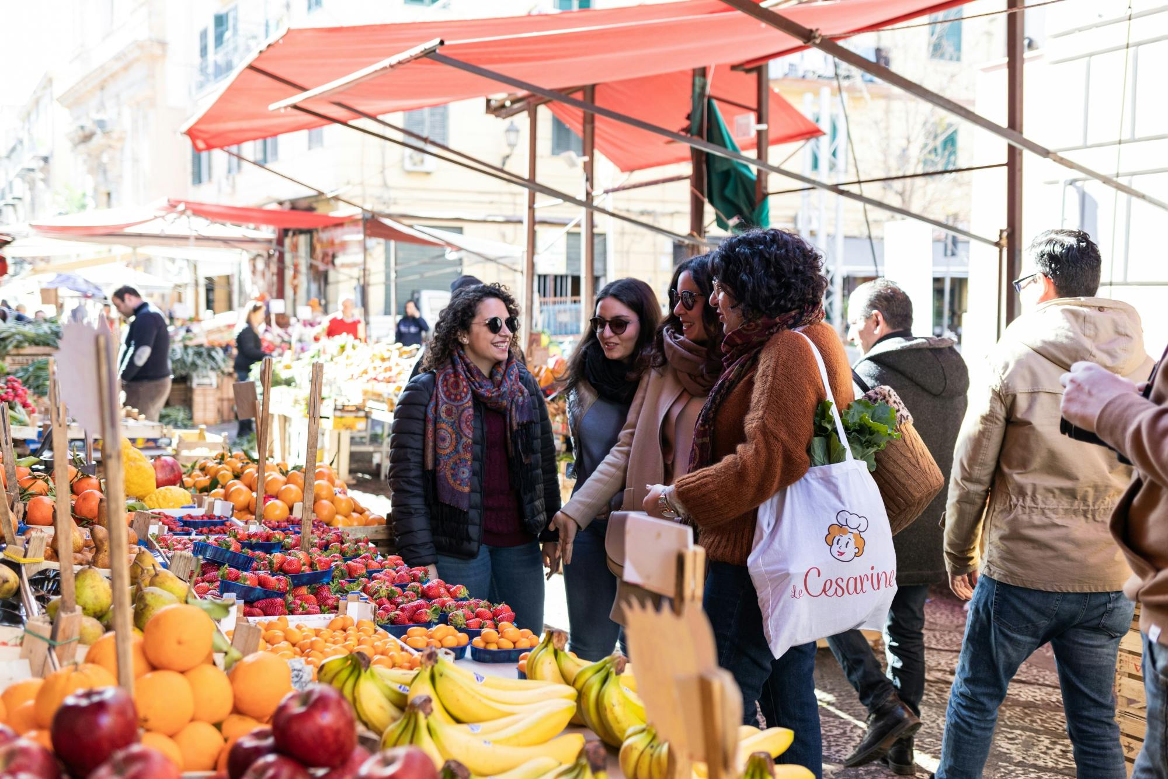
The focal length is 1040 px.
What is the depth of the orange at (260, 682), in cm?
167.2
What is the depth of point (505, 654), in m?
2.58
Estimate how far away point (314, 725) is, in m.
1.26
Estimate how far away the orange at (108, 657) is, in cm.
163.1
